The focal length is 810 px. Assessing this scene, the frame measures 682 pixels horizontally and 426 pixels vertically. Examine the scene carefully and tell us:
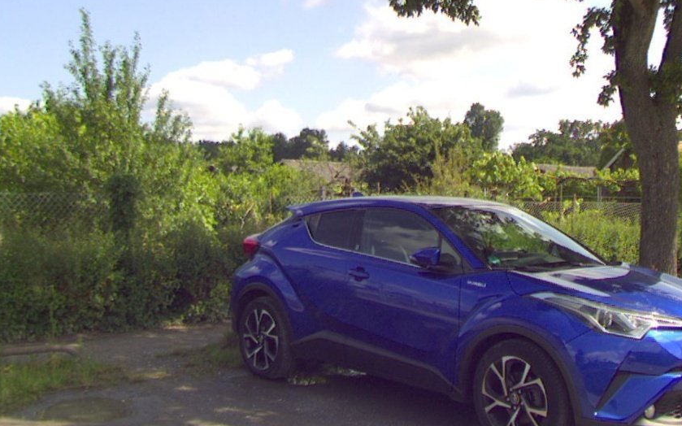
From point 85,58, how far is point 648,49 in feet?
29.0

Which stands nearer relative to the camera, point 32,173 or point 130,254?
point 130,254

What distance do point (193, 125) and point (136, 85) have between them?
1.51 m

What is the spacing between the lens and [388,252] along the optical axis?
20.2ft

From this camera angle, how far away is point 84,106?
12.3 meters

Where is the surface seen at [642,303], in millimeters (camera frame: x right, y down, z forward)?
(1771, 513, 4759)

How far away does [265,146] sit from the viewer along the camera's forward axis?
38698 millimetres

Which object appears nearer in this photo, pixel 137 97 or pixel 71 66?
pixel 71 66

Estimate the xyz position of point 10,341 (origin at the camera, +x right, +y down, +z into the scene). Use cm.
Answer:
(-332, 124, 813)

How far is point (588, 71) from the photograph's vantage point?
8.36 m

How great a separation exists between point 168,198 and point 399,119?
47.7 ft

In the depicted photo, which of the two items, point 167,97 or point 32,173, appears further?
point 167,97

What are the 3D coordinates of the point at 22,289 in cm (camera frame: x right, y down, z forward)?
(-326, 75, 825)

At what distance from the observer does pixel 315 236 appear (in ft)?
21.6

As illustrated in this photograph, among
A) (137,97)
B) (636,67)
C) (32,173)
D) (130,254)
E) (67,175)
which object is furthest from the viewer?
(137,97)

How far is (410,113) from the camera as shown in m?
27.4

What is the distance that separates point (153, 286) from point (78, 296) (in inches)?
34.5

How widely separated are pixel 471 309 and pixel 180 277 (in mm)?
5300

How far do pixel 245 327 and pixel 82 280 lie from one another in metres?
2.75

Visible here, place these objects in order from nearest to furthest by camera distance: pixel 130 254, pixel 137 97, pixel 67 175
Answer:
pixel 130 254 → pixel 67 175 → pixel 137 97

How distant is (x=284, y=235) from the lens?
22.3 ft

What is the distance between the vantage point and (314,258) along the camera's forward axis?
639 centimetres

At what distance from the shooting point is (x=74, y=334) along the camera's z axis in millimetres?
8582
